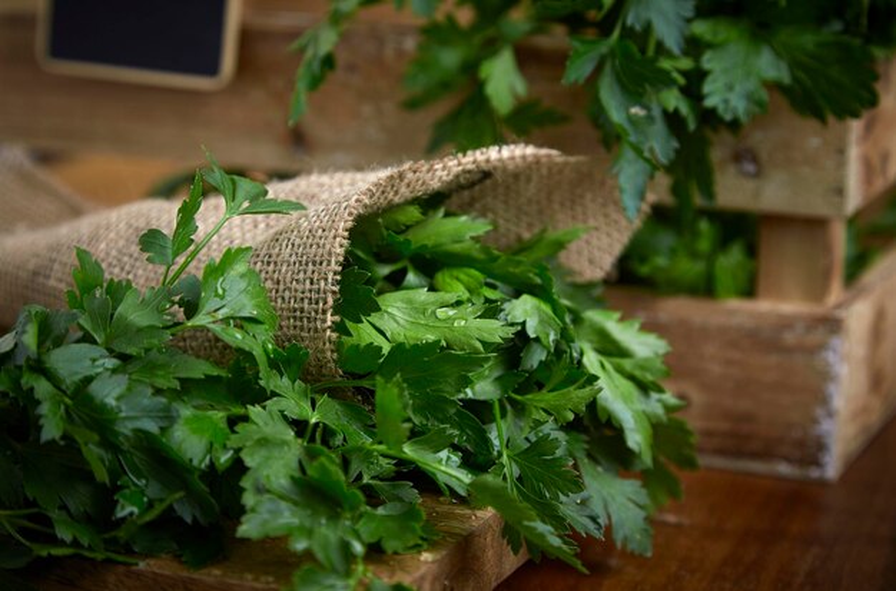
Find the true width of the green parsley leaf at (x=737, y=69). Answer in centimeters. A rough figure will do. 6 cm
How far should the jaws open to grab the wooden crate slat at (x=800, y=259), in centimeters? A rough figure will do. 6 cm
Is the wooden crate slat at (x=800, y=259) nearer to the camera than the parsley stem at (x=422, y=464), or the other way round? the parsley stem
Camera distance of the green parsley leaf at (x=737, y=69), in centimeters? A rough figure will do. 112 cm
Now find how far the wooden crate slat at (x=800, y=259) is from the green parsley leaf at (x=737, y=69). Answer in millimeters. 207 mm
